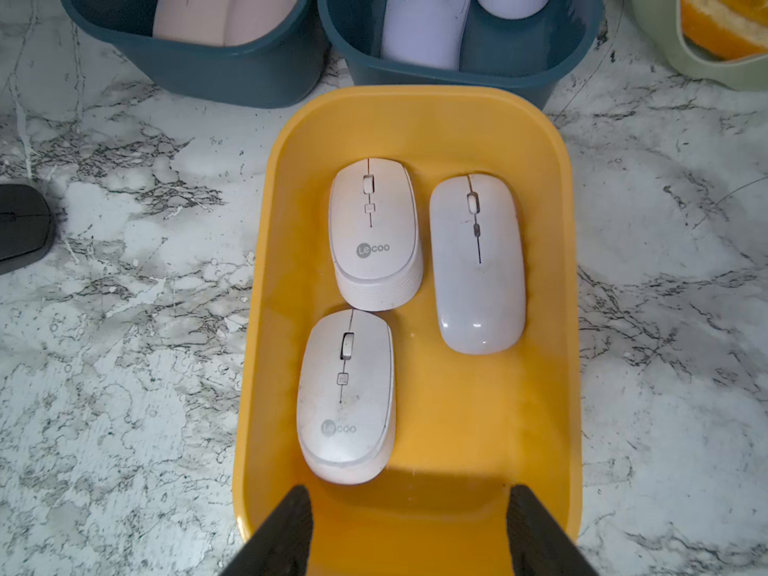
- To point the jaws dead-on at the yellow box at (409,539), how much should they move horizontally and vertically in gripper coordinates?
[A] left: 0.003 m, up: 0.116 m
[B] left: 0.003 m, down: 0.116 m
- [B] left: 0.003 m, down: 0.116 m
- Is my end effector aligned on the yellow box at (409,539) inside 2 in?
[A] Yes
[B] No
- [B] No
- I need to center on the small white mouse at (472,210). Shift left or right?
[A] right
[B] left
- [A] right
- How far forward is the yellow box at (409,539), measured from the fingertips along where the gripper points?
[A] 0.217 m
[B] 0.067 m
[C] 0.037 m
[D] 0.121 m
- [B] 0.067 m
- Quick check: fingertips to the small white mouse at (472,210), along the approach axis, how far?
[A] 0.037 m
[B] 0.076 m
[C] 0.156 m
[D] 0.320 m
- [C] 0.156 m
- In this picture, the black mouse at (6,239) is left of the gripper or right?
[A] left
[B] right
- [A] left
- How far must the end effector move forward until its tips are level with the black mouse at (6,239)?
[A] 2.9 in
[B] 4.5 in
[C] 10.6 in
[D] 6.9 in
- [D] 6.9 in
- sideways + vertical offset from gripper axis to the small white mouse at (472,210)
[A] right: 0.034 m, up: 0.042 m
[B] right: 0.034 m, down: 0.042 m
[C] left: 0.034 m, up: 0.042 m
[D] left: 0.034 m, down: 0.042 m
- [A] right: 0.034 m, up: 0.042 m
